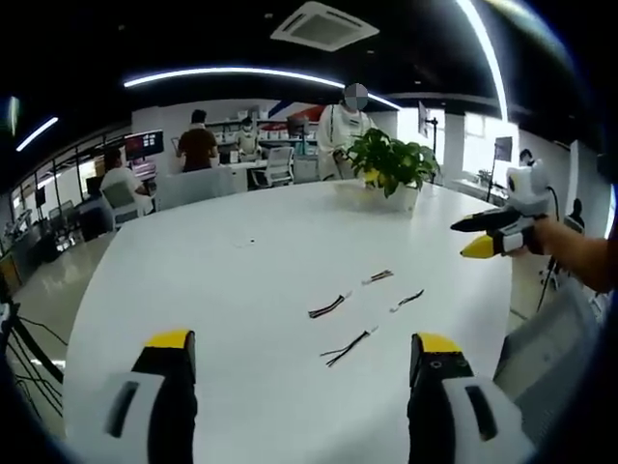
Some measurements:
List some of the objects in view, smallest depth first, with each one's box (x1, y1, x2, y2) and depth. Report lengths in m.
1. white desk: [64, 183, 511, 464], 0.314 m
2. green potted plant: [348, 129, 439, 212], 0.672 m
3. white desk: [223, 160, 267, 193], 2.712 m
4. gray office chair: [251, 147, 294, 188], 2.862 m

